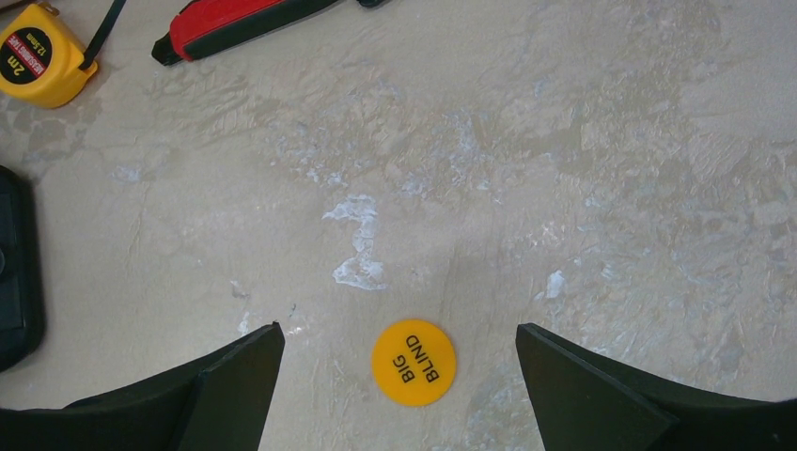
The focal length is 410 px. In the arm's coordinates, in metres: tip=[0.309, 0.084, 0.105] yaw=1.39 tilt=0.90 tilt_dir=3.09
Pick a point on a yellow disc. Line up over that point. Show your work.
Yellow disc: pixel (414, 359)
Going straight down, the gripper lands at: (425, 316)
Offset right in the image ~ -0.007 m
Offset up in the image ~ -0.024 m
Image right, in the arm's axes = (cos(yaw), sin(yaw)) = (cos(1.39), sin(1.39)) = (0.180, 0.984)
Image up, in the arm's axes = (-sin(yaw), cos(yaw)) = (-0.984, 0.180)
Move = offset right * image right + offset up * image up = -0.007 * (0.180, 0.984) + (-0.024) * (-0.984, 0.180) = (0.022, -0.011) m
Goal = tip + move = (0.309, 0.084) + (0.022, -0.011) = (0.331, 0.073) m
Distance to move = sqrt(0.022**2 + (-0.011)**2) = 0.025 m
Lined up before moving (within 0.02 m)? 0.025 >= 0.02, so no
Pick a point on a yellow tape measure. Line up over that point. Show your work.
Yellow tape measure: pixel (48, 65)
Going straight down, the gripper lands at: (425, 316)
Offset right in the image ~ -0.242 m
Offset up in the image ~ 0.161 m
Image right, in the arm's axes = (cos(yaw), sin(yaw)) = (cos(1.39), sin(1.39)) = (0.180, 0.984)
Image up, in the arm's axes = (-sin(yaw), cos(yaw)) = (-0.984, 0.180)
Move = offset right * image right + offset up * image up = -0.242 * (0.180, 0.984) + 0.161 * (-0.984, 0.180) = (-0.202, -0.209) m
Goal = tip + move = (0.309, 0.084) + (-0.202, -0.209) = (0.107, -0.125) m
Distance to move = sqrt((-0.202)**2 + (-0.209)**2) = 0.291 m
Lined up before moving (within 0.02 m)? 0.291 >= 0.02, so no
